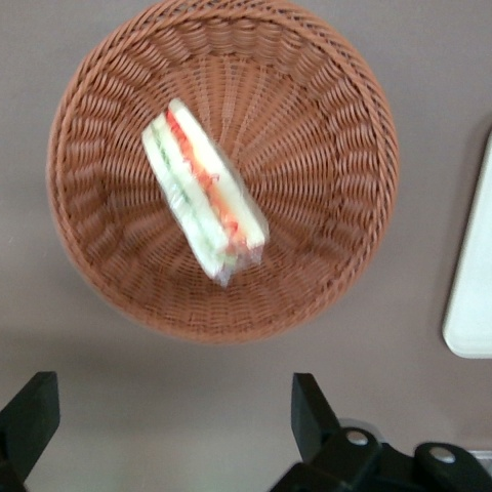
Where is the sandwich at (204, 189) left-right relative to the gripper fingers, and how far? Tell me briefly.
My estimate is 1.1 cm right.
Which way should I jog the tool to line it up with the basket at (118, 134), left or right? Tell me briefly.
The answer is left.
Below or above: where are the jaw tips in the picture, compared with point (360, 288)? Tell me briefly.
The jaw tips appear below point (360, 288) in the picture.
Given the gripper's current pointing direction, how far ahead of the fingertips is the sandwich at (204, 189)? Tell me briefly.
About 13.9 cm along the axis.
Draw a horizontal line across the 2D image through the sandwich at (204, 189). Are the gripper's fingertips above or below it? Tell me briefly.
In the 2D image, the gripper's fingertips are below the sandwich at (204, 189).
